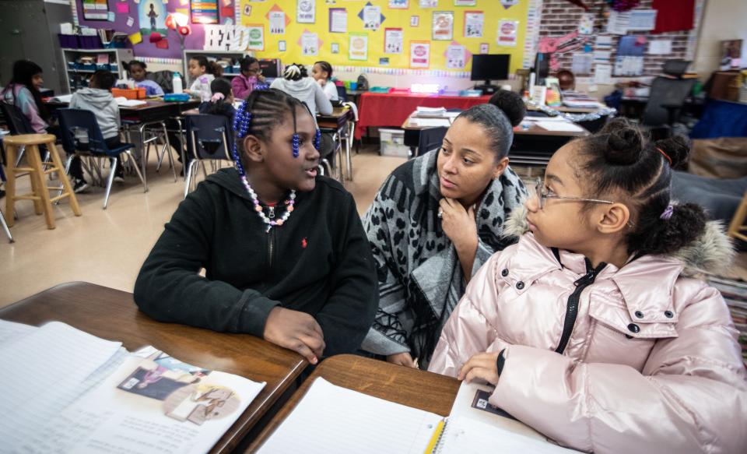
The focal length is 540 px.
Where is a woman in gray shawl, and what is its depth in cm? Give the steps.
Location: (441, 228)
Endpoints: (383, 354), (502, 90)
Span in the image = √((502 − 383)² + (354 − 90)²) = 290 px
Real span ≈ 73.3 cm
Distance from the camera = focal length × real span ÷ span in the image = 540 × 73.3 ÷ 290 = 136.5 cm
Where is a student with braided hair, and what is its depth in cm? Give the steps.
Location: (268, 243)
Endpoints: (261, 91), (270, 341)
Span in the image = √((270 − 261)² + (341 − 91)²) = 250 px
Real span ≈ 51.8 cm
Distance from the camera = focal length × real span ÷ span in the image = 540 × 51.8 ÷ 250 = 111.9 cm
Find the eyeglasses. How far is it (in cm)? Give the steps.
Location: (547, 195)
Endpoints: (536, 191), (614, 202)
Span in the image = √((614 − 536)² + (202 − 191)²) = 79 px
Real span ≈ 14.6 cm
Distance from the camera = focal length × real span ÷ span in the image = 540 × 14.6 ÷ 79 = 99.8 cm
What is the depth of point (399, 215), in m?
1.38
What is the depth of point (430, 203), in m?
1.37
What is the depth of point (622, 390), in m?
0.72
